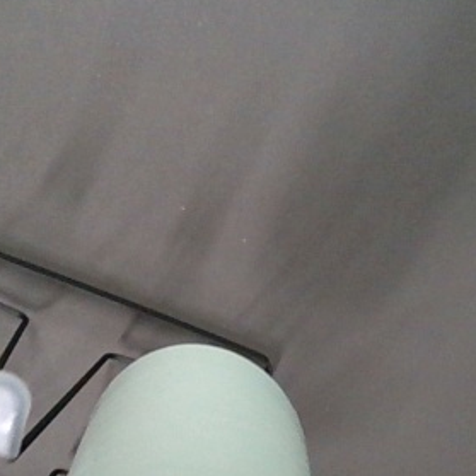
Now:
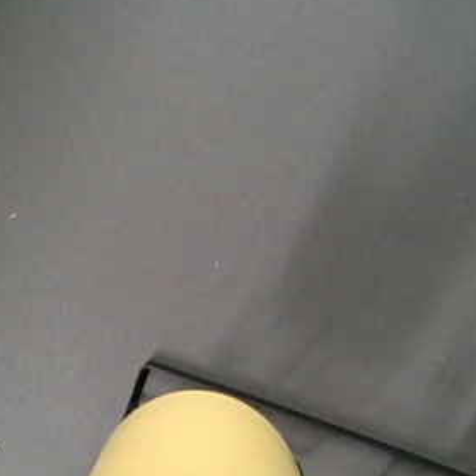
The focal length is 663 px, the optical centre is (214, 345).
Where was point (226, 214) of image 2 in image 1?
out of view
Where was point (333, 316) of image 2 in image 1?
[65, 157]
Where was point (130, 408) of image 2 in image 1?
out of view
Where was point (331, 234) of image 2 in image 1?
[59, 63]
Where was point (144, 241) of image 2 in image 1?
out of view
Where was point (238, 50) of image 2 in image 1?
out of view
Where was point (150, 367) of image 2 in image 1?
out of view
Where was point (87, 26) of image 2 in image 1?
out of view
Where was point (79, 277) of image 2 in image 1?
out of view
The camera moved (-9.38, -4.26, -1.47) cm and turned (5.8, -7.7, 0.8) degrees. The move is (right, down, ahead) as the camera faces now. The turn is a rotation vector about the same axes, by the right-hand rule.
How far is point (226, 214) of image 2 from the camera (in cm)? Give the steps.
Match in image 1: out of view, so can't triangulate
Estimated depth: about 34.6 cm
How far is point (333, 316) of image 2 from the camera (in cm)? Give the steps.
Match in image 1: (65, 157)
Lens distortion: small
Corrected for the turn = (65, 157) rotated by (-5.8, 7.7, -0.8) degrees = (157, 232)
Shift in x = 157 - 333 = -176 px
Pixels from centre = 157 - 214 = -57 px
Depth = (focal length * move right - pixels from centre * move ahead) / shift = (663 * (-9.38) - (-57) * (-1.47)) / (-176) = (-6218.94 - 83.79) / (-176) = -6302.73 / (-176) = 35.8 cm
